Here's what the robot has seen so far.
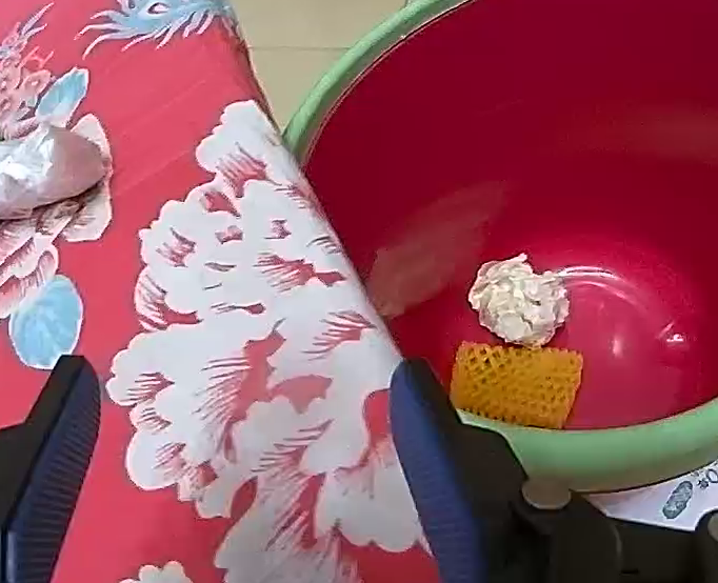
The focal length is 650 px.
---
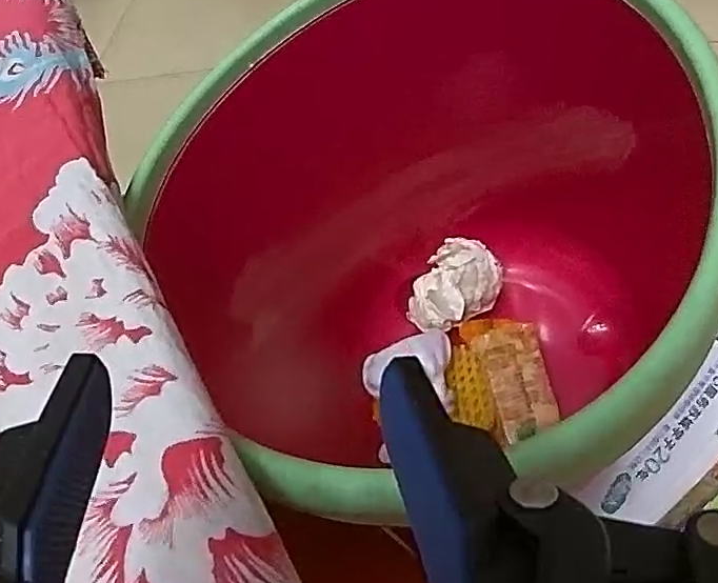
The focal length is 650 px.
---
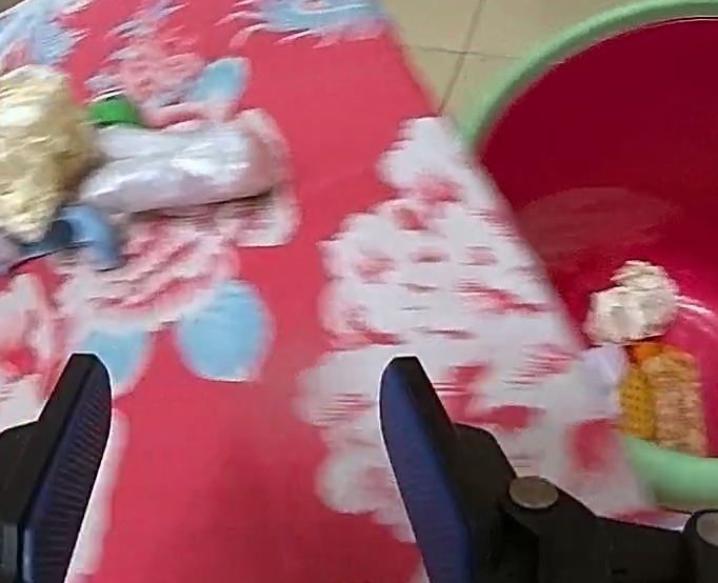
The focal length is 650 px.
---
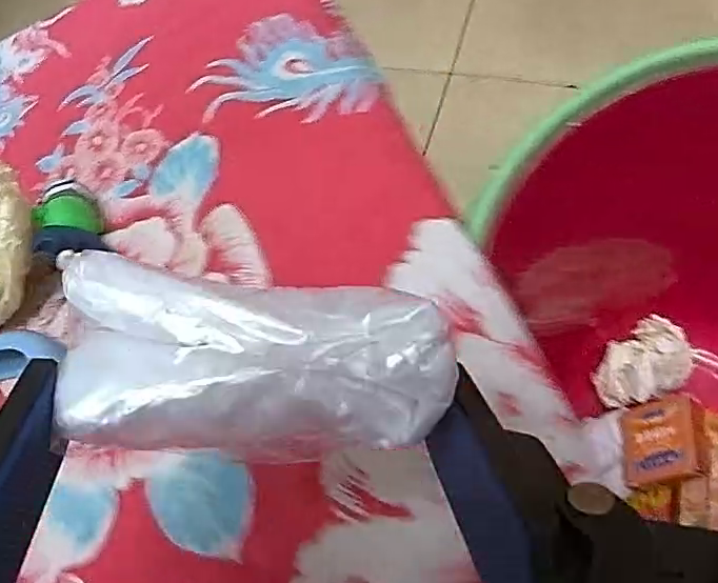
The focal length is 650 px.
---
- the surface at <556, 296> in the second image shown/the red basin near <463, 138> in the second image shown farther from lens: surface at <556, 296> in the second image shown
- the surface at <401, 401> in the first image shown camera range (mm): 116
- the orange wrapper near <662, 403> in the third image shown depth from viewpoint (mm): 403
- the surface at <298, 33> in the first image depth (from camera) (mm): 1108
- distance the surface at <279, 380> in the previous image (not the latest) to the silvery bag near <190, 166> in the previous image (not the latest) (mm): 81
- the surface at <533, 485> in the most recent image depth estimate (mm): 87
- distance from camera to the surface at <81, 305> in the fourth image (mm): 112
